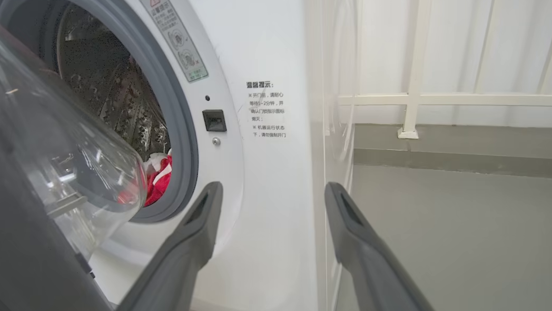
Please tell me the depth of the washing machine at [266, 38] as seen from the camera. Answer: The washing machine at [266, 38] sits about 17.3cm away.
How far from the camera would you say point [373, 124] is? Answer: I'd say 113.2cm.
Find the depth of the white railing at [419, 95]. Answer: Roughly 92.2cm from the viewpoint.
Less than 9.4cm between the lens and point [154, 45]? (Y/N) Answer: N
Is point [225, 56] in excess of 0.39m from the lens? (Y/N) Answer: N
